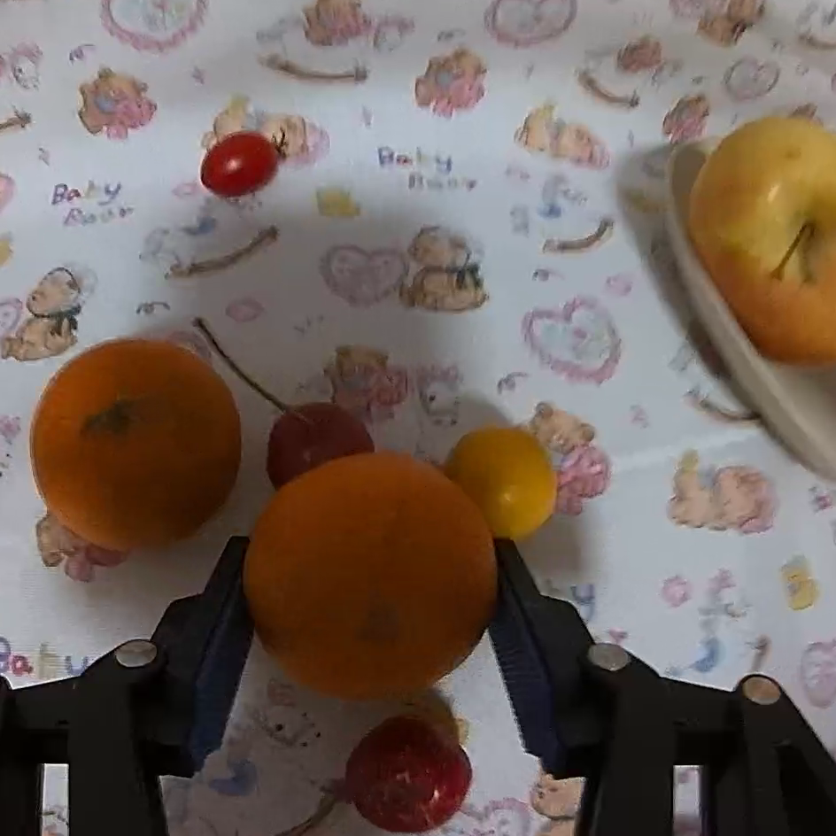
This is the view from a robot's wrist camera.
If the camera pans steadily, which direction, right or left, makes the cherry tomato at 243,160 drop out of view soonest? -> right
If the dimpled orange at 370,561 were tagged 'large' and the cherry tomato at 243,160 tagged 'small', would the tags be wrong? -> no
In a horizontally flipped copy of this image, which side of the dimpled orange at 370,561 would the cherry tomato at 243,160 be on, right or left? -> right
Someone mistakenly called the bigger of these two the smaller one. Which did they call smaller, the dimpled orange at 370,561 or the cherry tomato at 243,160? -> the dimpled orange
